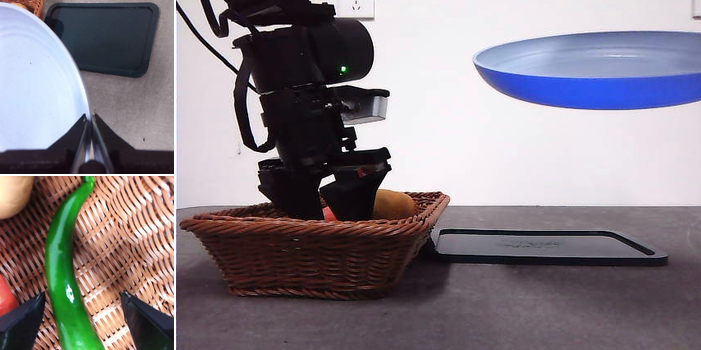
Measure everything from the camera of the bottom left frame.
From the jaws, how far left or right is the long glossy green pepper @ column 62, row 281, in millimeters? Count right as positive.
-15
